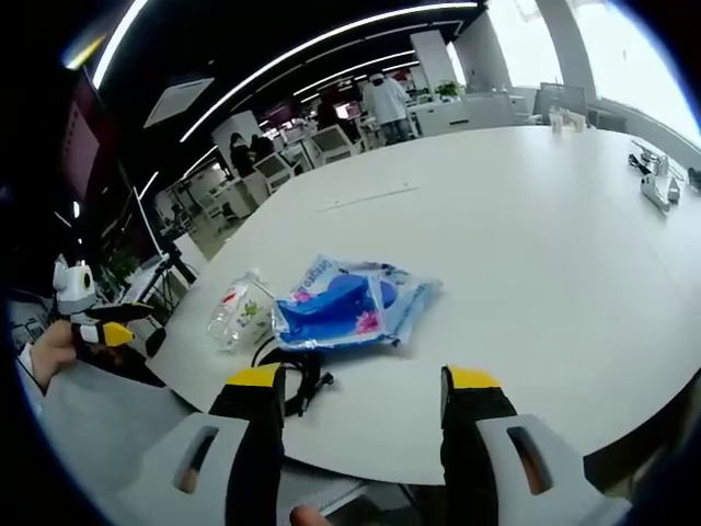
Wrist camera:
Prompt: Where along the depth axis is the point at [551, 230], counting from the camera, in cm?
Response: 27.8

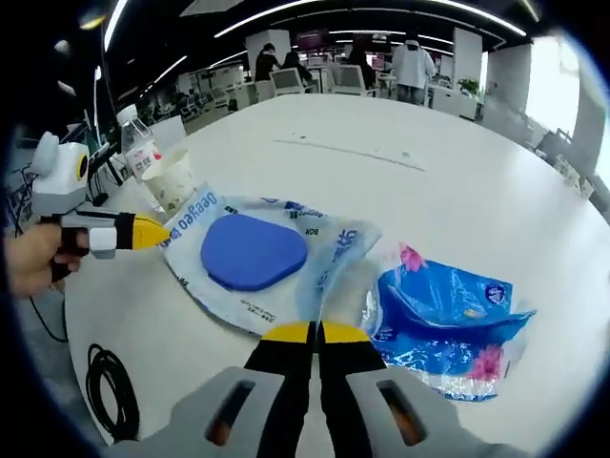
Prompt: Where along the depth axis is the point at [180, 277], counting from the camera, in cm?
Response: 16.0

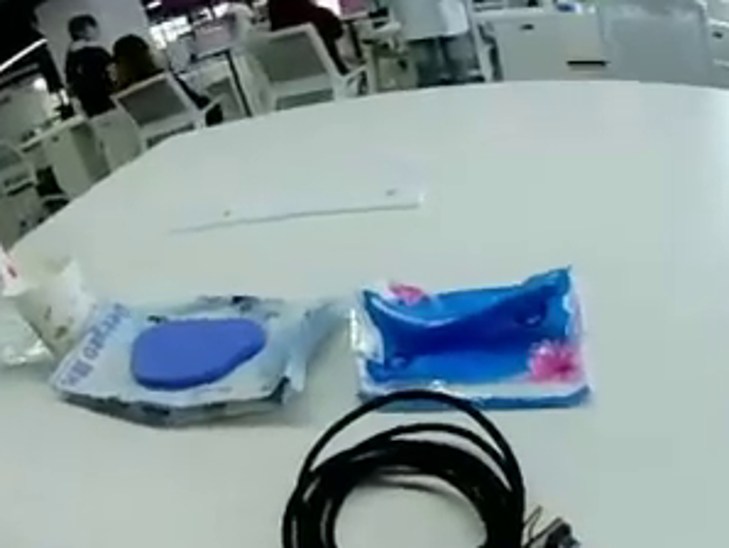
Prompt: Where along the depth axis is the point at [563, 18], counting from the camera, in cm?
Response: 267.7

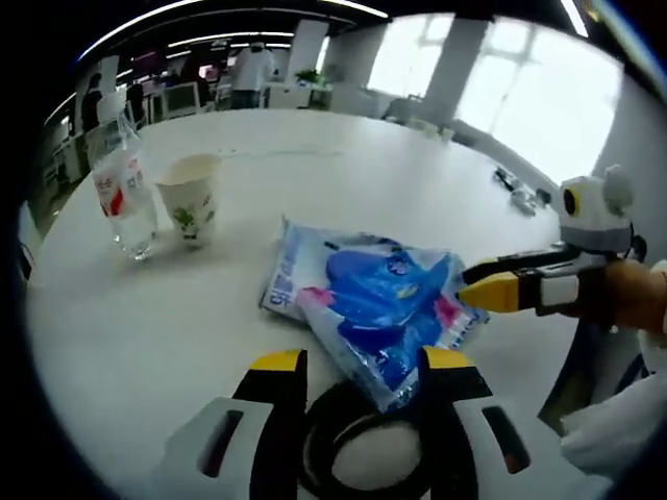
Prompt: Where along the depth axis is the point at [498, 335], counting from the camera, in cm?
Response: 20.8

